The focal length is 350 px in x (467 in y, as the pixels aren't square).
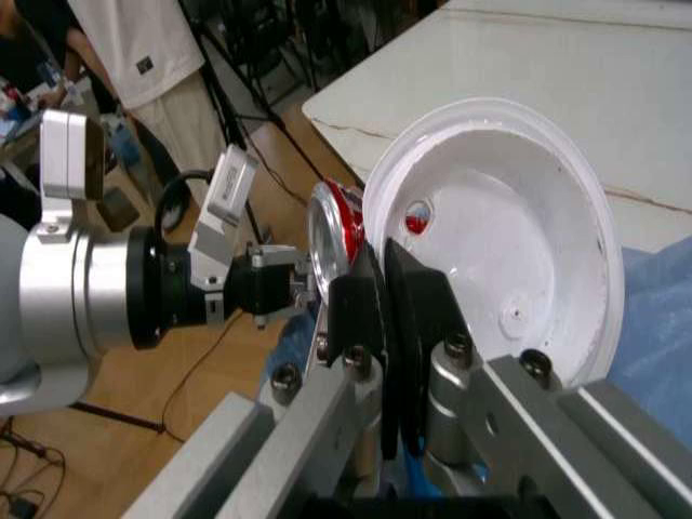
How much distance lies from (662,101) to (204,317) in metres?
0.564

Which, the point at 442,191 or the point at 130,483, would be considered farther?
the point at 130,483

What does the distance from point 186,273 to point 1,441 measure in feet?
7.888

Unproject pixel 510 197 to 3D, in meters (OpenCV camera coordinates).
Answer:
(0.076, -0.022, 0.159)

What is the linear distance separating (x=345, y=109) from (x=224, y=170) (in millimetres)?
540

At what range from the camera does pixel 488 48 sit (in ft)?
2.189

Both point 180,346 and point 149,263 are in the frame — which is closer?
point 149,263

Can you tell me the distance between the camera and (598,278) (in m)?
0.142

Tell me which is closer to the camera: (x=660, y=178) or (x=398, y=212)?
(x=398, y=212)

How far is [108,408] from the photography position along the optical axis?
1.689 meters

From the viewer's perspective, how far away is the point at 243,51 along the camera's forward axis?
261.0 centimetres

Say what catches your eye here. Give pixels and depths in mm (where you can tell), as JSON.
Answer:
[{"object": "lid", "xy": [503, 231], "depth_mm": 158}, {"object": "red can", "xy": [330, 231]}]

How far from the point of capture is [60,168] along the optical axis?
8.24 inches

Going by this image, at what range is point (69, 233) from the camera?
21.2 cm

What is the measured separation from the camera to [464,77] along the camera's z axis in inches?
25.07

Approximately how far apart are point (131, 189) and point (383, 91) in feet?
7.049

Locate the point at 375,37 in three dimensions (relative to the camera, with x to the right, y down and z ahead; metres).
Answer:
(0.173, -0.950, 1.948)

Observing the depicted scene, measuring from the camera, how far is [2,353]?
0.201 metres
